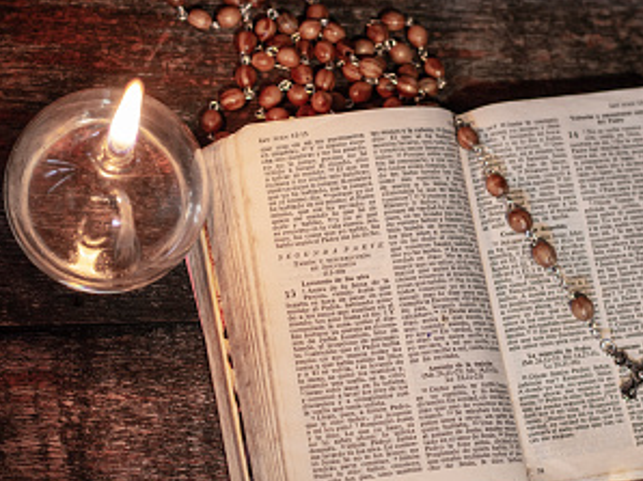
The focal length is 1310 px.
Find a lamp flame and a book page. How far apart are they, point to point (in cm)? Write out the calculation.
Lamp flame: at (126, 121), depth ≈ 41.7 cm
Book page: at (363, 315), depth ≈ 44.4 cm
Difference in the image plane ≈ 9.8 cm
Depth difference = 44.4 - 41.7 = 2.7 cm
Total distance = √(difference in the image plane² + depth difference²) = √(9.8² + 2.7²) = 10.2 cm
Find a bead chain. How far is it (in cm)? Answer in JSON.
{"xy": [553, 266], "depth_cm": 46.6}
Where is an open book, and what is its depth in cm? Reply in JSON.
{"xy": [454, 309], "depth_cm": 44.9}
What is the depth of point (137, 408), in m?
0.449
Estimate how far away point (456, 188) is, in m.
0.461
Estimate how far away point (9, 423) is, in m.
0.441
